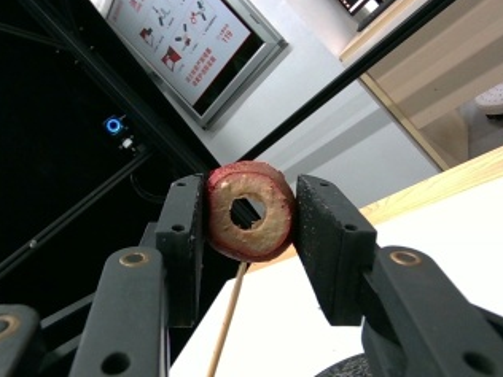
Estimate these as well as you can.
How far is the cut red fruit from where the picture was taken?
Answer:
The cut red fruit is at a depth of 10.2 cm.
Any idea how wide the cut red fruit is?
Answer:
In reality, the cut red fruit is 2.5 cm wide.
